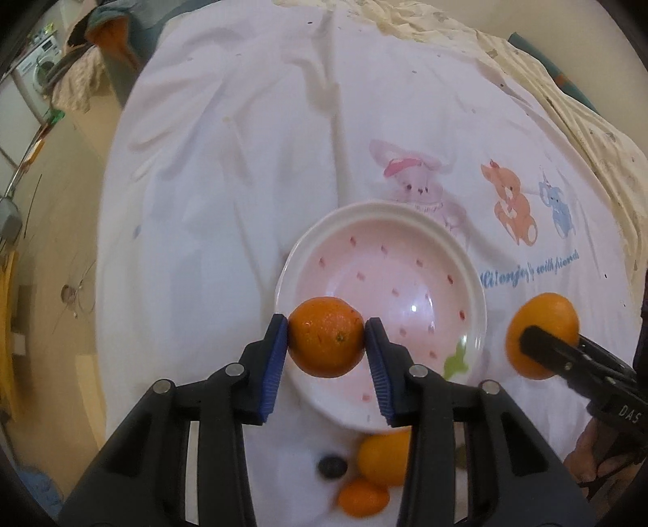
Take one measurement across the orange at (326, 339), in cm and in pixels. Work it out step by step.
Actual size: about 4.1 cm
Edges: (326, 296), (326, 377)
Size in pixels = 377 - 296 = 81 px
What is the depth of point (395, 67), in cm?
34.6
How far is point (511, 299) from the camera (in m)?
0.231
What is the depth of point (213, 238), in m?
0.193
